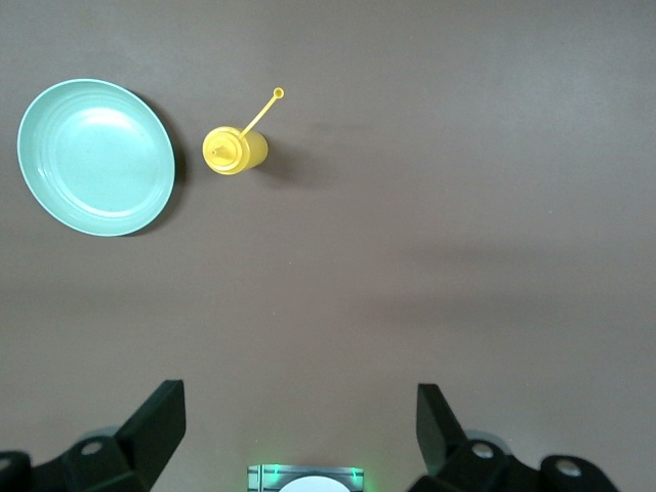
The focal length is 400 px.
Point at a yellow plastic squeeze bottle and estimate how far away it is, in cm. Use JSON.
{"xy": [233, 151], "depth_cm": 39.0}
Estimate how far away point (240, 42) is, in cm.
50.0
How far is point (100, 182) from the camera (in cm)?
53.7
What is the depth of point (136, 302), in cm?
58.8
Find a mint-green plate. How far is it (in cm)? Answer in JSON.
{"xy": [96, 159], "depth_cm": 52.9}
